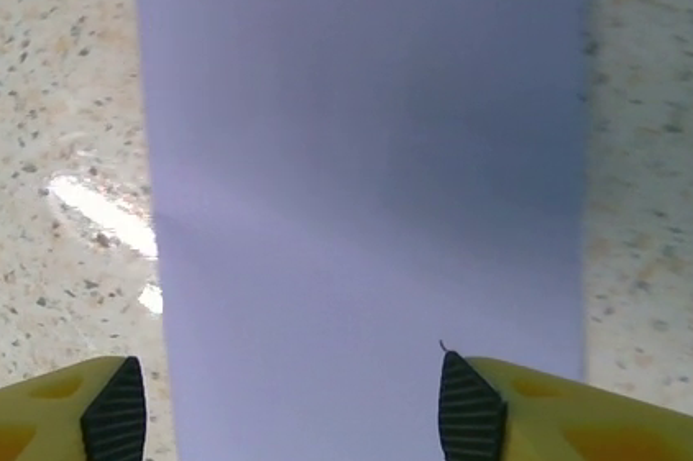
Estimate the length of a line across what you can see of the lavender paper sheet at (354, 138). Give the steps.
Actual size ≈ 10.8 cm
Opposite edges: (148, 138), (582, 138)
Apparent size = 582 - 148 = 434 px
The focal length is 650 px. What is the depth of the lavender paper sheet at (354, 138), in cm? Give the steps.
Depth = focal length * actual size / apparent size = 650 * 10.8 / 434 = 16.2 cm
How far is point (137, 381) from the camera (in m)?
0.09
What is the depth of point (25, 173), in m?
0.18
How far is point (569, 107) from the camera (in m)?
0.15
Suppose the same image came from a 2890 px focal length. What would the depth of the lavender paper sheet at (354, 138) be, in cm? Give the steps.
Depth = focal length * actual size / apparent size = 2890 * 10.8 / 434 = 71.9 cm
